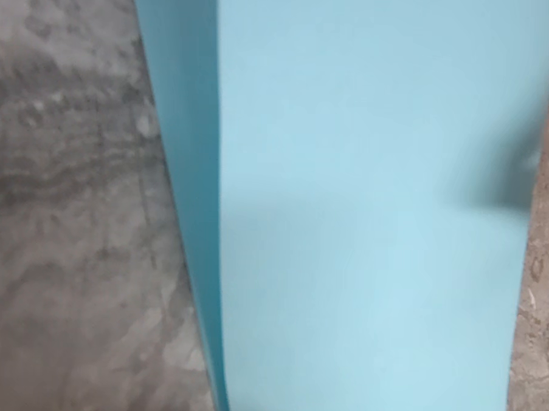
<question>Point (421, 44) vs point (540, 256), which is nearer the lens?</question>
<answer>point (421, 44)</answer>
<question>Depth order question: does point (537, 249) come after point (171, 46) going away from the camera? True or false?</question>
<answer>true</answer>
<question>Check whether the distance from the camera to point (379, 16) is below 4 centimetres. True or false?</question>
<answer>false</answer>
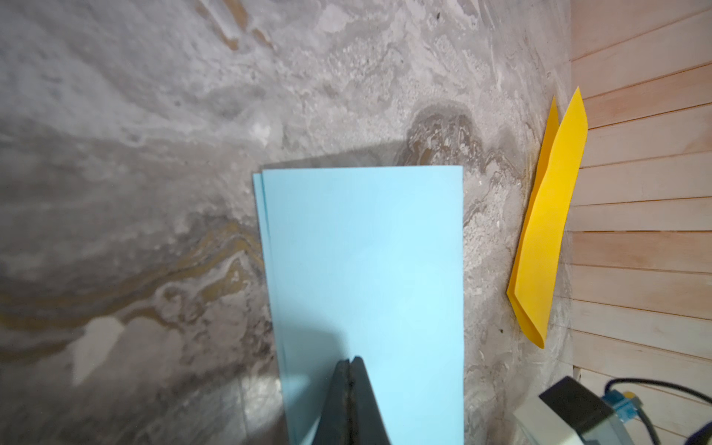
<question>Point (291, 17) vs point (163, 17), which is nearer the lens?</question>
<answer>point (163, 17)</answer>
<question>Depth order question: does point (223, 355) come after point (378, 112) going away from the camera? True or false?</question>
<answer>false</answer>
<question>Check whether the distance from the camera to point (594, 205) is below 81 centimetres. True or false?</question>
<answer>true</answer>
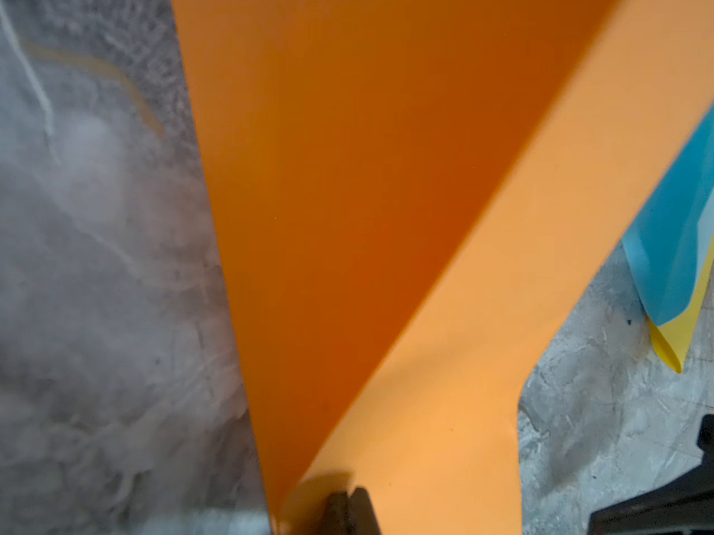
<question>Depth order question: does point (212, 481) come after point (684, 284) going away from the camera? True or false?</question>
<answer>false</answer>
<question>Check whether the distance from the camera to point (190, 451) is below 5.2 centimetres. True or false?</question>
<answer>false</answer>
